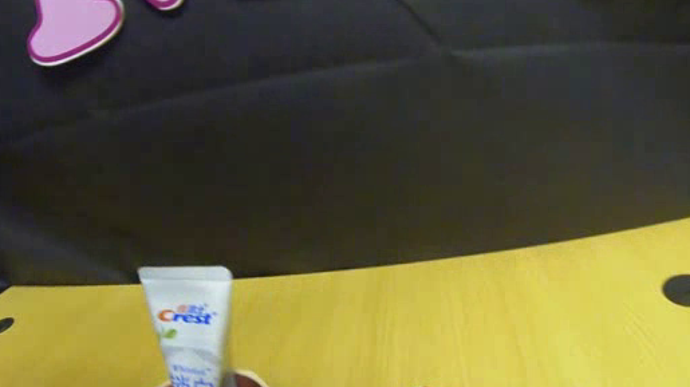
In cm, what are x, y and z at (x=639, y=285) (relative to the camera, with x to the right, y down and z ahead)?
(25.5, 8.5, 29.7)

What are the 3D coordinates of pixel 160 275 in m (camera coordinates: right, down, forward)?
(-0.081, 0.041, 0.173)

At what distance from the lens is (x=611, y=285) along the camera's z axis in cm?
31.1

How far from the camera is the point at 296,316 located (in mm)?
388

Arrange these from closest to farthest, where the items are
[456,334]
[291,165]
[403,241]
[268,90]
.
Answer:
[456,334]
[268,90]
[291,165]
[403,241]

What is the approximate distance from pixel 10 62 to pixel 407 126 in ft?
1.37

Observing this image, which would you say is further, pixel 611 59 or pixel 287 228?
pixel 287 228

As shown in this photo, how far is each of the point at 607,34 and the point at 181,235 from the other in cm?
49.6

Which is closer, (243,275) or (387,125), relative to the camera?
(387,125)

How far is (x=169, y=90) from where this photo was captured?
35.6cm

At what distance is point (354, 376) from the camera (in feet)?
0.94

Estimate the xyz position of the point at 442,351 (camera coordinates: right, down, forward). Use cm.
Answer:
(7.6, 13.2, 29.6)

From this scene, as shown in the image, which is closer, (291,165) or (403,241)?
(291,165)

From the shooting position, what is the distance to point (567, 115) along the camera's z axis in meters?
0.35

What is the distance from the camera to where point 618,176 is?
370mm

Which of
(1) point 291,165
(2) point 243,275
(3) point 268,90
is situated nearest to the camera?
(3) point 268,90

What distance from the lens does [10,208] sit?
0.46 meters

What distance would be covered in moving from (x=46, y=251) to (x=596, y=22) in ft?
2.41

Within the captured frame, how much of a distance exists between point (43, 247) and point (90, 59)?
0.35 metres

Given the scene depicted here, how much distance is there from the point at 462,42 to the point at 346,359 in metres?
0.30

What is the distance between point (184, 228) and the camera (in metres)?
0.45

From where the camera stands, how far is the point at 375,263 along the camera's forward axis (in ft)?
1.49

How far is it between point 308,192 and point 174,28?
21.3 centimetres
